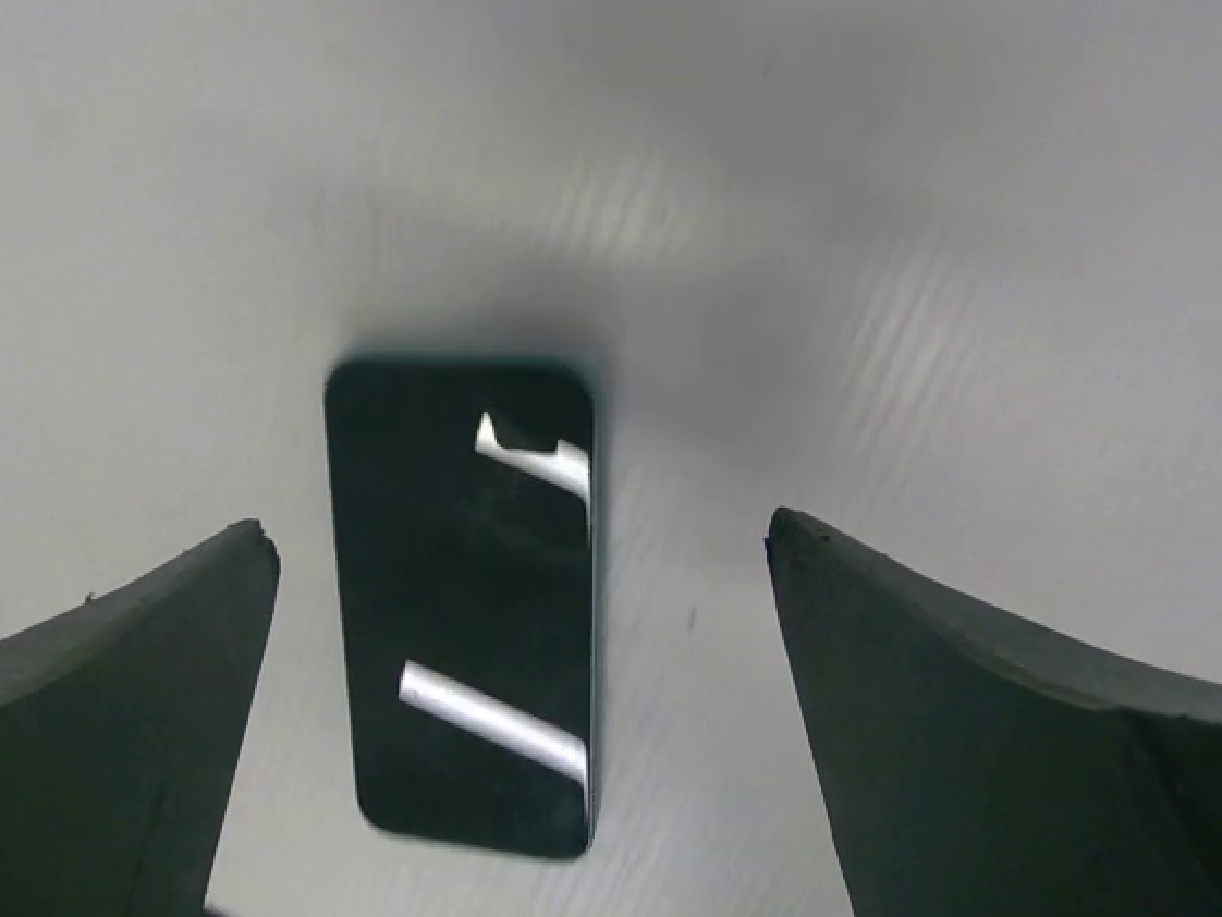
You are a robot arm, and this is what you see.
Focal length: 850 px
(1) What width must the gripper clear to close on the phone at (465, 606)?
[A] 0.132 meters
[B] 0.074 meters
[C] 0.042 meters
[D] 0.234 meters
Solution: B
